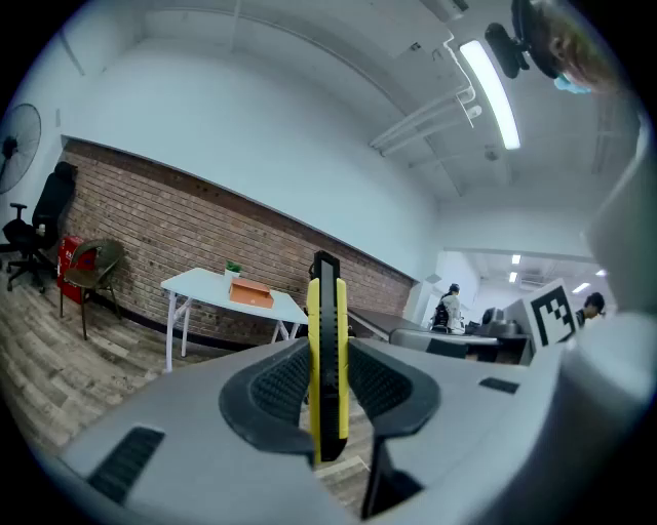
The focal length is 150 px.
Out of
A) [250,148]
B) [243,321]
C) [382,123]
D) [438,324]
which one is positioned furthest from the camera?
[438,324]

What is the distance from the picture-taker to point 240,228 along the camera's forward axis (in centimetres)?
127.5

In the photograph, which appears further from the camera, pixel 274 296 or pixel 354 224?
pixel 354 224

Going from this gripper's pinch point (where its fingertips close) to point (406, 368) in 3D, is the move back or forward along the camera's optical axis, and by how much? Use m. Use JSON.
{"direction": "back", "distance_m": 0.047}

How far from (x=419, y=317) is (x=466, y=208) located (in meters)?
2.187

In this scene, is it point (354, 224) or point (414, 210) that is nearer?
point (354, 224)

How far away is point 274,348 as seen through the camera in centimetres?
9.3

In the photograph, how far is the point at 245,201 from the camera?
1.270 metres

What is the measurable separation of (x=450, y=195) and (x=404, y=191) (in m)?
1.218

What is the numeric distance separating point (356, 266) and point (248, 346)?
1.547 m

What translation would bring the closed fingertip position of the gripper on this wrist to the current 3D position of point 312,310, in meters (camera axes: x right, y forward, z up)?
(-0.021, 0.001, 0.018)

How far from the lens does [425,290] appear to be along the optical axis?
8.283ft

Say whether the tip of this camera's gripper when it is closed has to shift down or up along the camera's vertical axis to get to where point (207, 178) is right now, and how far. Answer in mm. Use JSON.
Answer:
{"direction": "up", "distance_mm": 733}

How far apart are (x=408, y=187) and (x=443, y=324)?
255.6 centimetres

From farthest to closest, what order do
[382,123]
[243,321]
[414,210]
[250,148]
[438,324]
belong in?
[438,324]
[414,210]
[382,123]
[243,321]
[250,148]

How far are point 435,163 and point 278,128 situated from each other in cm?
226.7

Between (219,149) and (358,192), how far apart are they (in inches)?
58.28

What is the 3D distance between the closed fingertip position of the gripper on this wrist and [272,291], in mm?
1272

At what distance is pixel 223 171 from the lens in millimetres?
1033

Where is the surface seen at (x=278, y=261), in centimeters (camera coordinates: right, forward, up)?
(-49.7, 147.3, 0.1)

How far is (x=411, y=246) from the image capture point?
227.7 cm

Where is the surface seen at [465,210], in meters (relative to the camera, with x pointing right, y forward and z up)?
(2.469, 2.208, 0.937)

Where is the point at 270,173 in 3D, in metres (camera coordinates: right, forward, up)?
(-0.527, 1.226, 0.791)

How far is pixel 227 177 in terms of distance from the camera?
3.469 feet

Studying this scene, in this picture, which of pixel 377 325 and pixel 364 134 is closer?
pixel 377 325

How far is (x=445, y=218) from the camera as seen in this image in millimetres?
2497

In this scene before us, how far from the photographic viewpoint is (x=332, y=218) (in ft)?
5.128
